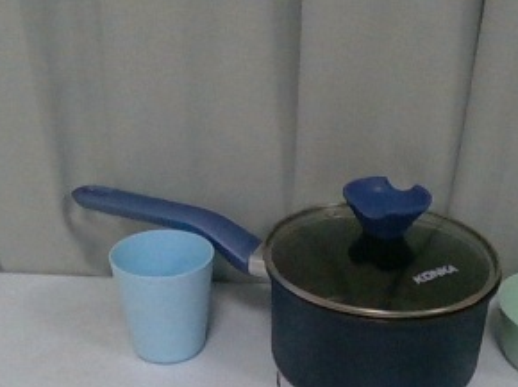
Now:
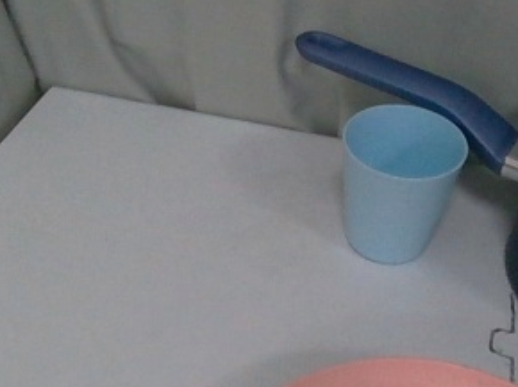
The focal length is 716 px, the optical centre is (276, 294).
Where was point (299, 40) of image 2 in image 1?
[75, 192]
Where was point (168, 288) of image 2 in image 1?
out of view
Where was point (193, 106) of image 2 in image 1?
[0, 267]
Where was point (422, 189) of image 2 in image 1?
[179, 287]
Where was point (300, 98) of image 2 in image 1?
[90, 246]
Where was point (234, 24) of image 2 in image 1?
[21, 187]
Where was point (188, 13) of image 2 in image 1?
out of view
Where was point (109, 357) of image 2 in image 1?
out of view
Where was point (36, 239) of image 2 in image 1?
out of view
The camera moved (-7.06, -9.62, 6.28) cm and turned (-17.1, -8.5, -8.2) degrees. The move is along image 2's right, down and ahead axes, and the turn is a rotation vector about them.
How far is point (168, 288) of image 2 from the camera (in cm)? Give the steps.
Match in image 1: out of view, so can't triangulate
Depth by eye ≈ 46.8 cm
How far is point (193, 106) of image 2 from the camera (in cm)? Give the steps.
Match in image 1: (0, 267)
Lens distortion: small
Corrected for the turn = (0, 267) rotated by (17.1, 8.5, 8.2) degrees = (125, 17)
Disparity in y = 17 − 106 = -89 px
Pixels from centre = 17 − 294 = -277 px
Depth = (focal length × move down − pixels from centre × move ahead) ÷ disparity = (716 × (-9.62) − (-277) × 6.28) ÷ (-89) = (-6887.92 − (-1739.56)) ÷ (-89) = -5148.36 ÷ (-89) = 57.8 cm
